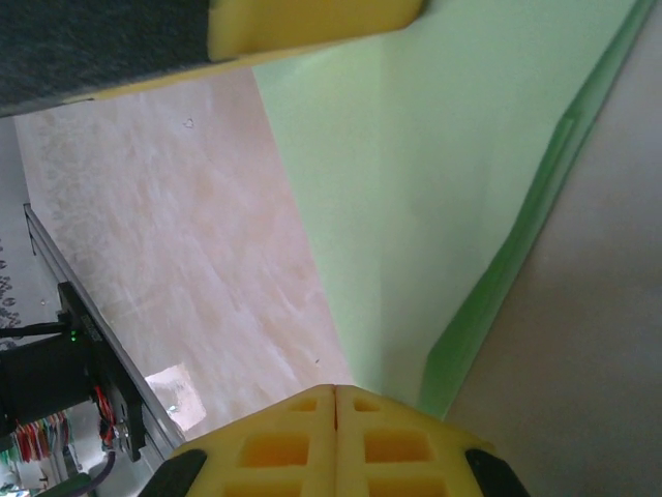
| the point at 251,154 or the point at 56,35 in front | point at 56,35 |
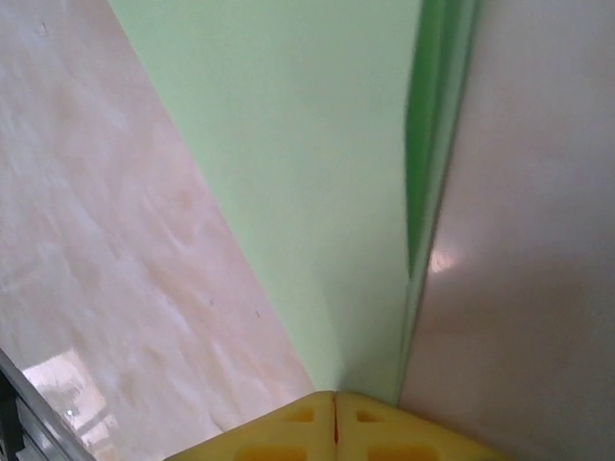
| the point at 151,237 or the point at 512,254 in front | point at 512,254 |
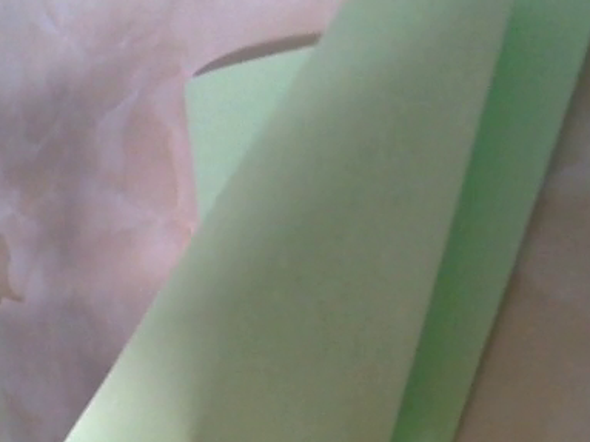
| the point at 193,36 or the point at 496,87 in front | point at 496,87 |
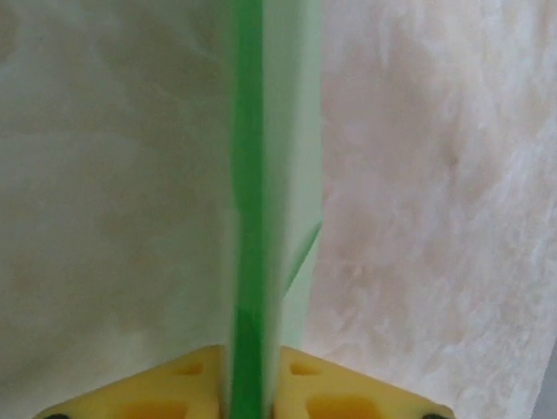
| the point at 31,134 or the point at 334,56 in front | point at 31,134 |
